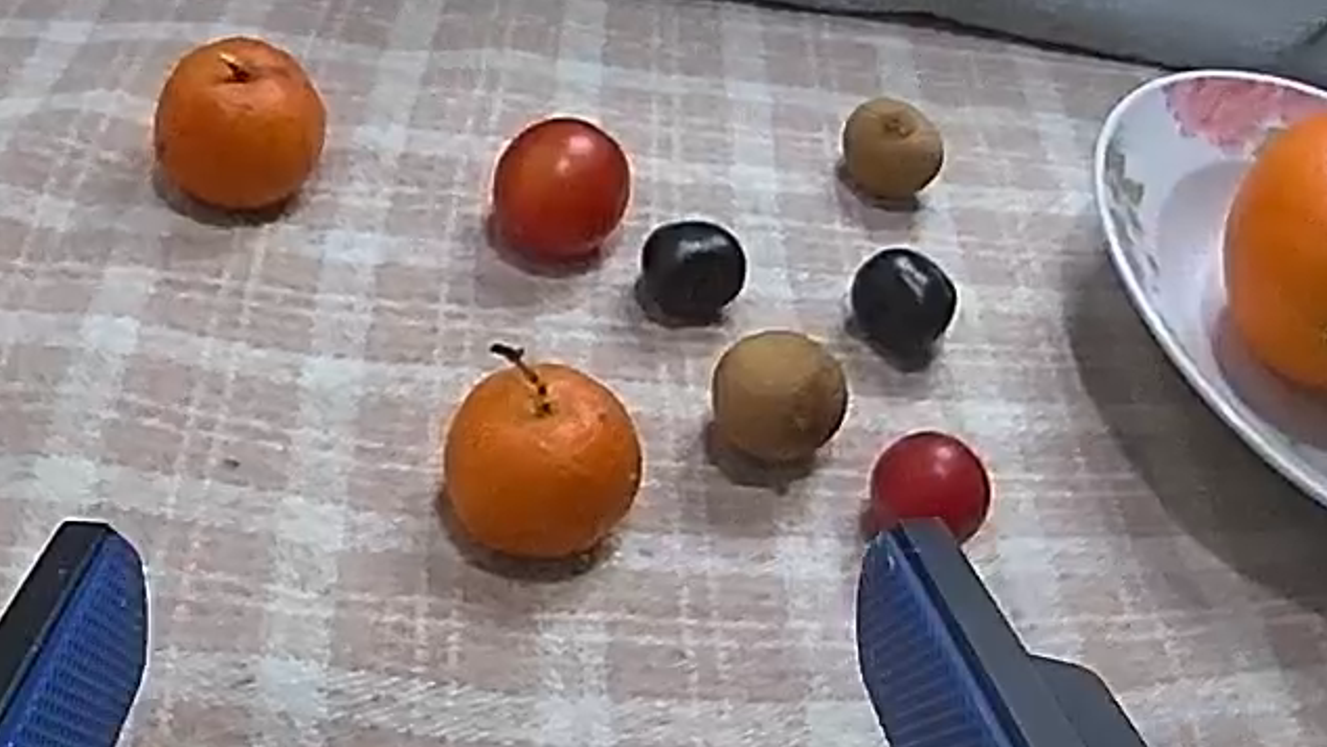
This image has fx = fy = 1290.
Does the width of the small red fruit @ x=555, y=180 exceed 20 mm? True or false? True
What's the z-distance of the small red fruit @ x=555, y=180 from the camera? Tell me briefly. The camera is separated from the small red fruit @ x=555, y=180 by 290 mm.
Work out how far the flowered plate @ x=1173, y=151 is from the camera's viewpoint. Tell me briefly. The depth of the flowered plate @ x=1173, y=151 is 323 mm.
